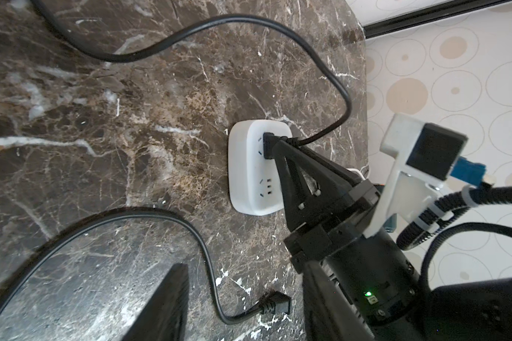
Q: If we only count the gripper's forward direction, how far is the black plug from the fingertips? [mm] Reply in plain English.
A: I'd say 125 mm.
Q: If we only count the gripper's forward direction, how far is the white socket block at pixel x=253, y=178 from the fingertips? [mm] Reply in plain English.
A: I'd say 145 mm.
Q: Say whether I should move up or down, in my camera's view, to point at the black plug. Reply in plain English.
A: Down, toward the black plug.
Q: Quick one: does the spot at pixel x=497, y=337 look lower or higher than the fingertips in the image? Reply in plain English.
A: The spot at pixel x=497, y=337 is lower in the image.
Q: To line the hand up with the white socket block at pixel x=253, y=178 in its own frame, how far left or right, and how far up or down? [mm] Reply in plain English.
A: It's 9 mm right and 62 mm down.
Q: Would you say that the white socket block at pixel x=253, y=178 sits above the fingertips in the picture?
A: Yes.
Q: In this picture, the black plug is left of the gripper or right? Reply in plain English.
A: Right.
